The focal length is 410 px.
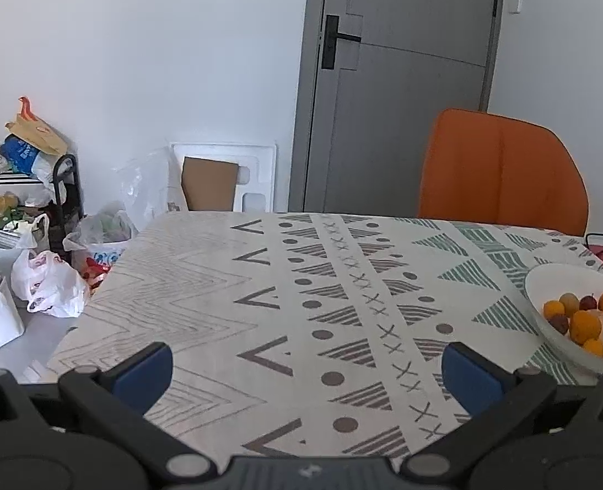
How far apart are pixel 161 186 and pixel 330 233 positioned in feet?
3.86

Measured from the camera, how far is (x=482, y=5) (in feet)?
4.86

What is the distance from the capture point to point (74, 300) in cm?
133.1

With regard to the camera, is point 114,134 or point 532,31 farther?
point 114,134

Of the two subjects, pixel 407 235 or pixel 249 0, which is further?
pixel 249 0

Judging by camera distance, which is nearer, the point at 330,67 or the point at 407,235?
the point at 407,235

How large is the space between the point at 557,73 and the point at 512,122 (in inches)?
23.78

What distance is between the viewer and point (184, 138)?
65.41 inches

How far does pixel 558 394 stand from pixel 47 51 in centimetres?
197.5

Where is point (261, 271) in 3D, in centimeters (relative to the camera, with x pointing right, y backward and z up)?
(-4.3, -44.1, -2.9)

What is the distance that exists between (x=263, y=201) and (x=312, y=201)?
223 mm

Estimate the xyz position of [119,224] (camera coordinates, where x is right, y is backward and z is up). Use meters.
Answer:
(-0.759, -1.595, 0.085)

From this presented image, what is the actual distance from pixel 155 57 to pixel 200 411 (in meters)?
1.61

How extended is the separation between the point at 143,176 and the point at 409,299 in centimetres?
138.0

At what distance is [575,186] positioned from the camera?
2.672 ft

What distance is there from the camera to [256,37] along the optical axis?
150.4 centimetres

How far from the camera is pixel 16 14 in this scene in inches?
50.50

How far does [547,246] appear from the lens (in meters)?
0.56

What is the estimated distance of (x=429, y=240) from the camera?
1.787ft

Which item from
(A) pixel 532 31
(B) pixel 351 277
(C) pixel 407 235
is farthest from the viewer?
(A) pixel 532 31

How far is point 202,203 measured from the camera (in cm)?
172.8

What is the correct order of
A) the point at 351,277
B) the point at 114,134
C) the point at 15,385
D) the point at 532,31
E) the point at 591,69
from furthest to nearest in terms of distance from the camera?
1. the point at 114,134
2. the point at 532,31
3. the point at 591,69
4. the point at 351,277
5. the point at 15,385

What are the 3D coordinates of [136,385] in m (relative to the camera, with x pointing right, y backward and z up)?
(-0.048, -0.107, -0.040)
